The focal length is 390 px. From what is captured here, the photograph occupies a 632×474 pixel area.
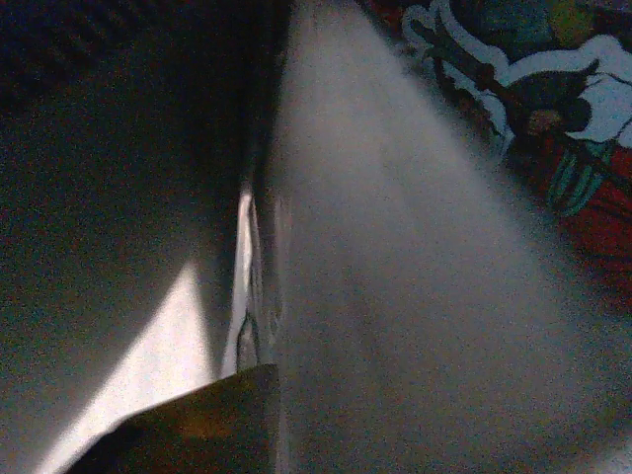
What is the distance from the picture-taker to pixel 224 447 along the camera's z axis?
0.192ft

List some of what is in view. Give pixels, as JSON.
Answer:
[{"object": "cartoon-printed cover", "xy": [513, 99]}]

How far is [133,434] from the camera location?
0.202ft

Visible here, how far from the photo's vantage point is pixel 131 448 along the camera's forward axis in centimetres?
5.8

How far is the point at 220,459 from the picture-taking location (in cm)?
5.6

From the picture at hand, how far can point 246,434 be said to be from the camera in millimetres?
62

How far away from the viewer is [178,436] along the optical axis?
0.064 m
